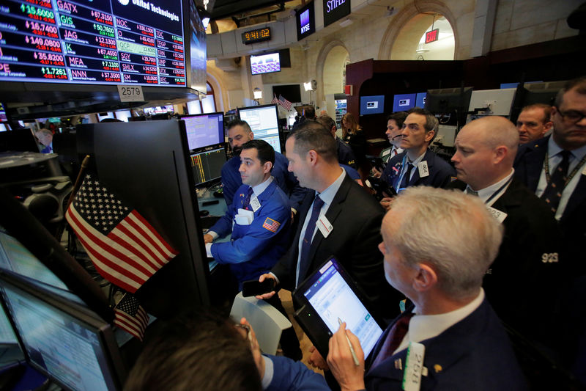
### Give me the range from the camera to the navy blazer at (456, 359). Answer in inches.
The camera is 25.1 in from the navy blazer at (456, 359).

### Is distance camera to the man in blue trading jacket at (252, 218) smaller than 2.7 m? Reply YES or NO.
YES

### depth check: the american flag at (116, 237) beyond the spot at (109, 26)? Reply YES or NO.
NO

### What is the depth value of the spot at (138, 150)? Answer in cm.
80.2 cm.

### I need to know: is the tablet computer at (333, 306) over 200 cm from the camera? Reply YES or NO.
NO

